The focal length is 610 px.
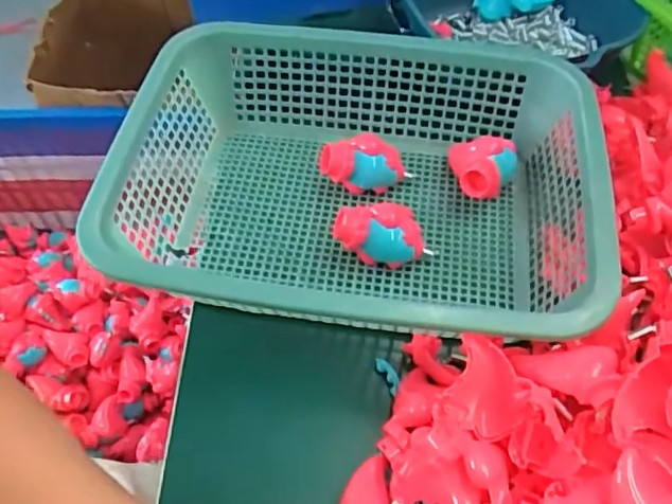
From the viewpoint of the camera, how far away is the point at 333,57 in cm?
52.1

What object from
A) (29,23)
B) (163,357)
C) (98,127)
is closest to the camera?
(163,357)

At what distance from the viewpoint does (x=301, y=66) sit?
53.0 centimetres

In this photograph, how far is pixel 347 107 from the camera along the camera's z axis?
0.554m

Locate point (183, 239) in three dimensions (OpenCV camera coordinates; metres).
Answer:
(-0.123, -0.010, 0.494)

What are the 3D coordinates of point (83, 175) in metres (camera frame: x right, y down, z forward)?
(-0.449, -0.136, 1.086)

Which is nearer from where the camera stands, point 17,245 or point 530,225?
point 530,225

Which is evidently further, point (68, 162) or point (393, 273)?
point (68, 162)

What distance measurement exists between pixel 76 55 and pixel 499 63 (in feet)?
3.446

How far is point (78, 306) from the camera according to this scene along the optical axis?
943mm

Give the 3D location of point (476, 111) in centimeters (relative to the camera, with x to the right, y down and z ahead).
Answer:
(12.3, -12.3, 53.7)

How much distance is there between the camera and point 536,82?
50.5 centimetres

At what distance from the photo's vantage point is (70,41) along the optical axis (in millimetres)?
1249

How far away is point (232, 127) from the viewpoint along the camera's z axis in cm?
56.4

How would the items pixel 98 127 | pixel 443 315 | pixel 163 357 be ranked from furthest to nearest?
pixel 98 127, pixel 163 357, pixel 443 315

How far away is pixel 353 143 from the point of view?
50.1 cm

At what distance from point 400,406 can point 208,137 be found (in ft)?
0.970

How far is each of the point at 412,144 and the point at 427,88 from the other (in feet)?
0.180

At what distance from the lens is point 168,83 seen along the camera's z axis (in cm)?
48.9

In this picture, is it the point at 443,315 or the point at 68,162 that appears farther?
the point at 68,162

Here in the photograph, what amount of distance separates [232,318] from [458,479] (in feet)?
0.674

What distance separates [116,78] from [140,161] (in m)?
0.959

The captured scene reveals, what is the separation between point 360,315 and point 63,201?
3.080 ft
